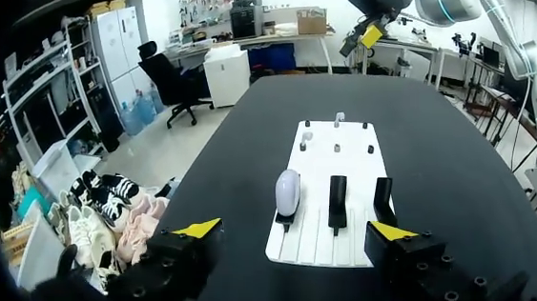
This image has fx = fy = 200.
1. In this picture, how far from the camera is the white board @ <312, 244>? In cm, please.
about 21.7 centimetres
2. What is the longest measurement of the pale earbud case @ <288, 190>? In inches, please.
about 2.2 inches
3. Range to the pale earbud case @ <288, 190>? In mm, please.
about 221 millimetres
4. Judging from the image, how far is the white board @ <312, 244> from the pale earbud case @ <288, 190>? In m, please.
about 0.071 metres
